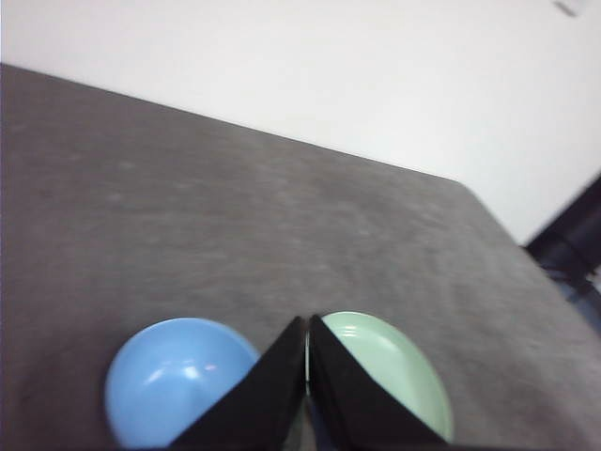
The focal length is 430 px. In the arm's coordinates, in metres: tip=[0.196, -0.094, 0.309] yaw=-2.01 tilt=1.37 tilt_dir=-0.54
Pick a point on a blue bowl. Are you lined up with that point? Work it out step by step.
Blue bowl: pixel (180, 364)
Going straight down, the gripper lands: below the picture
Gap right in the picture ≈ -0.006 m
Gap up in the picture ≈ 0.187 m
Picture right, in the arm's axes = (cos(yaw), sin(yaw)) = (cos(-2.01), sin(-2.01)) = (-0.425, -0.905)
Picture up, in the arm's axes = (-sin(yaw), cos(yaw)) = (0.905, -0.425)
Move = gap right × picture right + gap up × picture up = -0.006 × (-0.425, -0.905) + 0.187 × (0.905, -0.425) = (0.172, -0.074) m
Goal = tip + move = (0.196, -0.094) + (0.172, -0.074) = (0.368, -0.168) m
Length of the move = √(0.172² + (-0.074)²) = 0.187 m
Lined up (within 0.02 m)? 0.187 ≥ 0.02, so no
